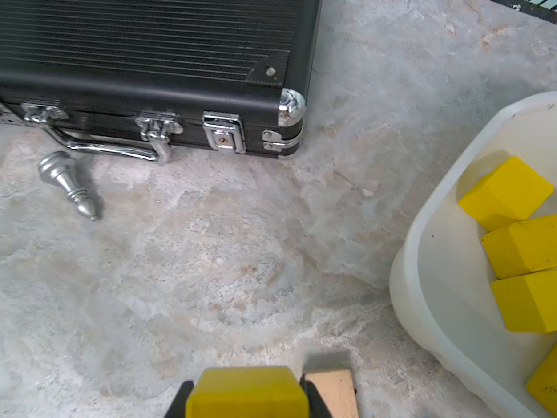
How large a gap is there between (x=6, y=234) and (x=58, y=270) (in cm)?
6.0

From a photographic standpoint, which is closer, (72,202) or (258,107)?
(258,107)

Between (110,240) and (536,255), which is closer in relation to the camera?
(536,255)

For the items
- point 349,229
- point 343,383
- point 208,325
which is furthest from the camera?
point 349,229

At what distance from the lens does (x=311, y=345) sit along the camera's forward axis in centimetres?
20.1

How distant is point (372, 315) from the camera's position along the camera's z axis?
0.210 m

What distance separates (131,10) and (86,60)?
1.96 inches

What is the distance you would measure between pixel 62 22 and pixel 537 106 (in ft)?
1.034

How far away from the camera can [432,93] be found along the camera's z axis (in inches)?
10.68

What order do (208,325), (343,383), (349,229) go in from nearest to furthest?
(343,383)
(208,325)
(349,229)

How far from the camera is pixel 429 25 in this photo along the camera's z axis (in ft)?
0.973

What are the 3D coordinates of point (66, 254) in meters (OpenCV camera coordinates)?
(-0.168, 0.034, 0.218)

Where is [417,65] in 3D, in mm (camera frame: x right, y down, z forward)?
(116, -113, 281)

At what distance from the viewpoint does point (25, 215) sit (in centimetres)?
22.8

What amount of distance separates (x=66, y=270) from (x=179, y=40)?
18.1cm

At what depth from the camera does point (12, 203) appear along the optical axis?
23.1 cm

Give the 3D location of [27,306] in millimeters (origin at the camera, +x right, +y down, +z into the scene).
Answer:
(-191, 69, 204)

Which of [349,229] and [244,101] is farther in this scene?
[349,229]

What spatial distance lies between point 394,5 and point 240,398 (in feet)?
1.116

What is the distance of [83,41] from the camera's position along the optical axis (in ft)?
0.681

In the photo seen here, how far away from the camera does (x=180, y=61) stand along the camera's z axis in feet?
0.657

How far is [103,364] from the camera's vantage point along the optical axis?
192 mm

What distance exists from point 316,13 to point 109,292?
240mm
